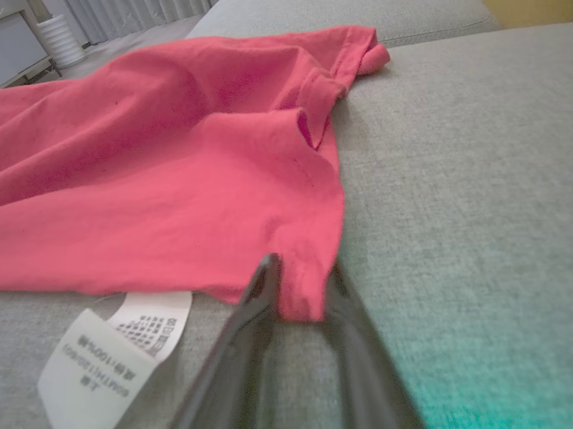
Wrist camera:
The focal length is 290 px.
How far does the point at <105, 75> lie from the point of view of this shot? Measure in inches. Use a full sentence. The z-distance from the camera to the point at <105, 75> is 6.3 inches.
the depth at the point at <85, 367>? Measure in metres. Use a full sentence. Along the camera's viewing axis, the point at <85, 367> is 0.077 metres out.
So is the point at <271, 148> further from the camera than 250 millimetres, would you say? Nope.
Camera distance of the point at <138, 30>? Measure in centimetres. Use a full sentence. Seen from the camera, the point at <138, 30> lies at a depth of 318.9 centimetres.
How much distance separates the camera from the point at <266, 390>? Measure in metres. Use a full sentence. The point at <266, 390> appears at a camera distance of 0.075 metres.
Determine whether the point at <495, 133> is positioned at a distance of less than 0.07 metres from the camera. Nope.
